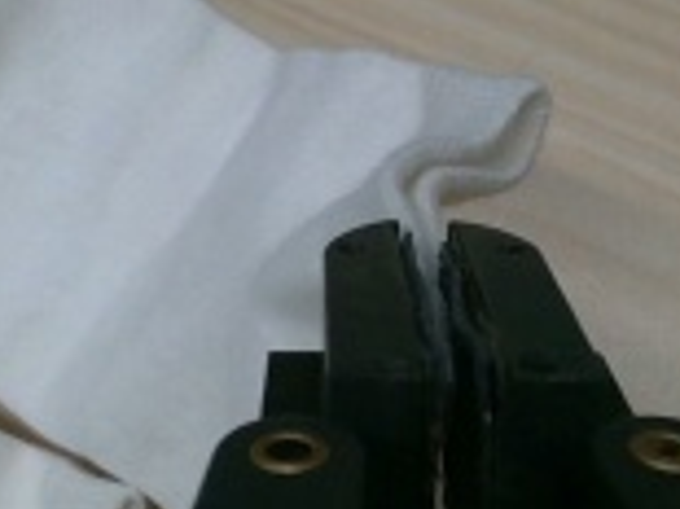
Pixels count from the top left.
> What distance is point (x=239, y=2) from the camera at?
21.0 centimeters
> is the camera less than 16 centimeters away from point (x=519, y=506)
Yes
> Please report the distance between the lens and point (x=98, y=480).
15.2 centimeters
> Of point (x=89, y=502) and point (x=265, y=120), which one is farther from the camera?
Point (x=265, y=120)
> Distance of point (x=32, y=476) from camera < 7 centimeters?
No
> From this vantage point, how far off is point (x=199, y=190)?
17.6 centimeters
